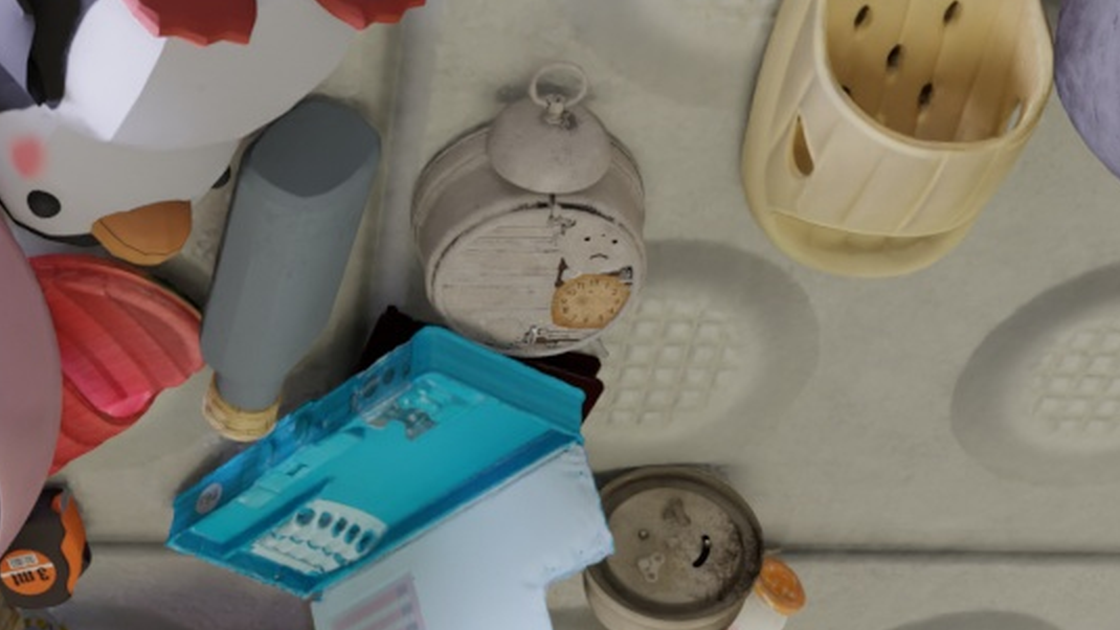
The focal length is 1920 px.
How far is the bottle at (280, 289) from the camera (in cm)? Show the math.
Endpoints: (331, 95), (233, 441)
Actual size ≈ 15.6 cm
Apparent size = √((331 - 233)² + (441 - 95)²) = 360 px
Distance from the camera = focal length · actual size / apparent size = 1920 · 15.6 / 360 = 83.2 cm
